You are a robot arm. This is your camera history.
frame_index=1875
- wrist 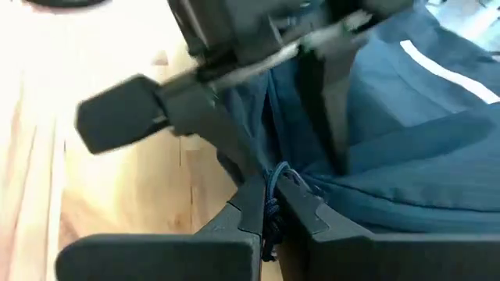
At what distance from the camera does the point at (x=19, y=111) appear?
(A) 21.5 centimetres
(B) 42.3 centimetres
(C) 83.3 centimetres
A

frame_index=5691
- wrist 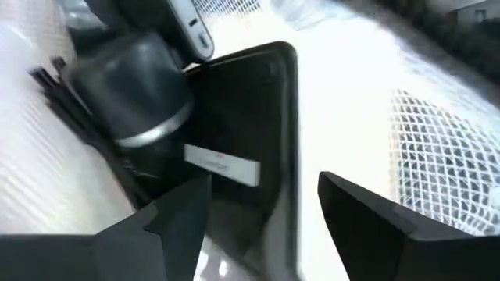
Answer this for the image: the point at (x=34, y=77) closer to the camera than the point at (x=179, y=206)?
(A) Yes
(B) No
B

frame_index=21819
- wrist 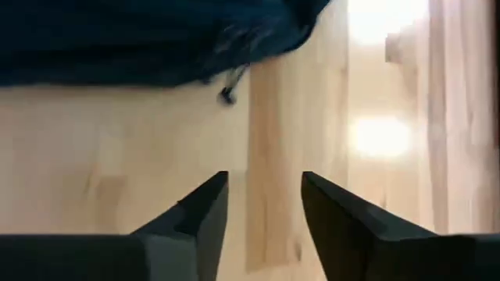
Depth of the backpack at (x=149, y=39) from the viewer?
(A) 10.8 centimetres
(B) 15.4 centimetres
B

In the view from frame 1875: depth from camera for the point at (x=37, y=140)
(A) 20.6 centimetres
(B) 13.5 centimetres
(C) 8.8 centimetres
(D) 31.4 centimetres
A

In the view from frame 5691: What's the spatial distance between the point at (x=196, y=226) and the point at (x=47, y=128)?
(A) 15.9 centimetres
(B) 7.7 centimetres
A

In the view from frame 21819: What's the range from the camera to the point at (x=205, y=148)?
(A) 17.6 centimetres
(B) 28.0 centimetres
A

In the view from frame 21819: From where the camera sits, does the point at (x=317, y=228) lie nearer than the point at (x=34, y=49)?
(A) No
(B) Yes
B

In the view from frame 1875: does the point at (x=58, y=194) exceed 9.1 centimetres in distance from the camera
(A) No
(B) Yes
B

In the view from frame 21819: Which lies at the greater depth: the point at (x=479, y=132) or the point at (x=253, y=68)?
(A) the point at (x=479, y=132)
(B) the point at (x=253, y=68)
A

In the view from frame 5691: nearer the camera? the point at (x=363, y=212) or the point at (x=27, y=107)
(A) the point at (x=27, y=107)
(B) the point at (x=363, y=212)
B

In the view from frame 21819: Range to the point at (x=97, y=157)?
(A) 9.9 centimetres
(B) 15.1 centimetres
B

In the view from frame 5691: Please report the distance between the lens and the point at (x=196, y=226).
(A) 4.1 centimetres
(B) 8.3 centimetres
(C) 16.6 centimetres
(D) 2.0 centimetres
B

